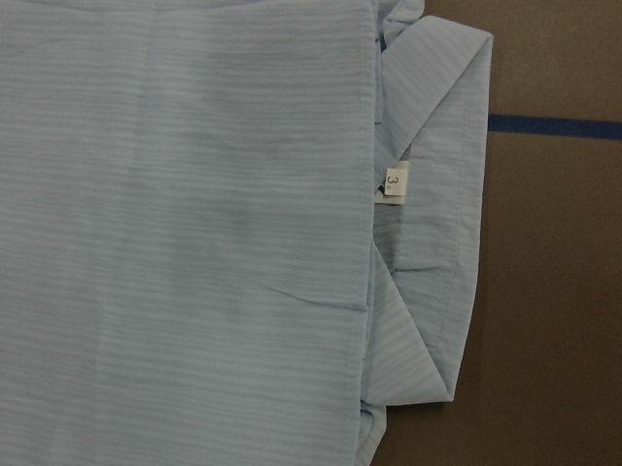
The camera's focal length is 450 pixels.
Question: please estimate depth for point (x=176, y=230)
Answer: 10.6 inches

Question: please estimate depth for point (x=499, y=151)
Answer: 9.7 inches

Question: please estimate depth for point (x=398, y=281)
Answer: 9.7 inches

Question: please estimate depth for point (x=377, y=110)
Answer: 10.2 inches

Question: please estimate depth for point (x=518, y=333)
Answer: 9.2 inches

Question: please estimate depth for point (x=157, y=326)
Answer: 10.4 inches

